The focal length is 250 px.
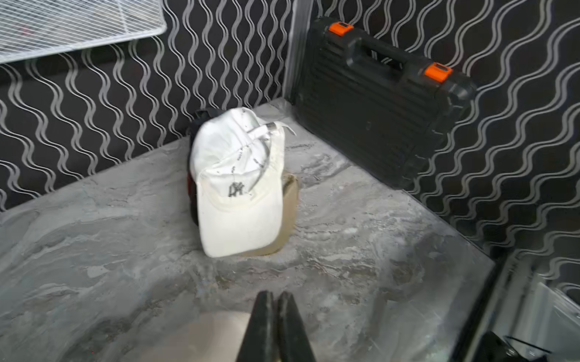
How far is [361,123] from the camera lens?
0.607 m

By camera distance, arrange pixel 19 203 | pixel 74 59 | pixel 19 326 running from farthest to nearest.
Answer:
pixel 19 203 → pixel 74 59 → pixel 19 326

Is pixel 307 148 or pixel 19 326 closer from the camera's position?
pixel 19 326

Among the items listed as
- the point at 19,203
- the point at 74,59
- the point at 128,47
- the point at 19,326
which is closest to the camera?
the point at 19,326

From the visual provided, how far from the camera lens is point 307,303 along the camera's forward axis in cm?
45.4

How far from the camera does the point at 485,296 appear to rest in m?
0.521

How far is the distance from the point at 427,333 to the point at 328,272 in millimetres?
187

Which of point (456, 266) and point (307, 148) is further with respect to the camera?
point (307, 148)

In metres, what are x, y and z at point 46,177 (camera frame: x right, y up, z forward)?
(-0.515, 0.007, 0.496)

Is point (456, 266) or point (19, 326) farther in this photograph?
point (456, 266)

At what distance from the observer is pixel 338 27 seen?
54.6cm

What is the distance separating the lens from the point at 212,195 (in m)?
0.404

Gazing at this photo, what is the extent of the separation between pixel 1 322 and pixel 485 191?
0.905 meters

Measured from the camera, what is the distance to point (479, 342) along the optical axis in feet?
1.524

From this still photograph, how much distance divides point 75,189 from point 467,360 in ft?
2.616

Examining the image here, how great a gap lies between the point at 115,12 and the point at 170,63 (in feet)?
0.748

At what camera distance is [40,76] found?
39.9 cm

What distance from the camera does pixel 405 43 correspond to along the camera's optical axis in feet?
1.801

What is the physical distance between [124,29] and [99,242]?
356 mm

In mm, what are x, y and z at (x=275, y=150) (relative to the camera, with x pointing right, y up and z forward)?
(-31, 58, 489)

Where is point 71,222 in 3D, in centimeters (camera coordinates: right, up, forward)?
(-42.8, -7.5, 46.7)

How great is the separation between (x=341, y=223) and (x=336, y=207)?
0.039 metres

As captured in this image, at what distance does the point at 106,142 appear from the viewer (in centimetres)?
54.2
